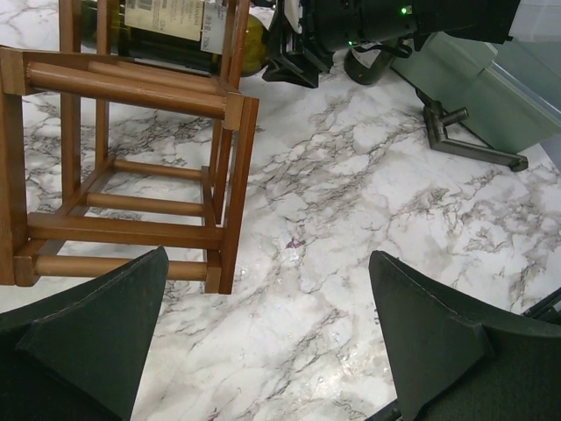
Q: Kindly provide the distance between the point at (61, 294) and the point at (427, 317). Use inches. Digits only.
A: 4.0
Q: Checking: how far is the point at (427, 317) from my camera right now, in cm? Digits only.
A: 9.1
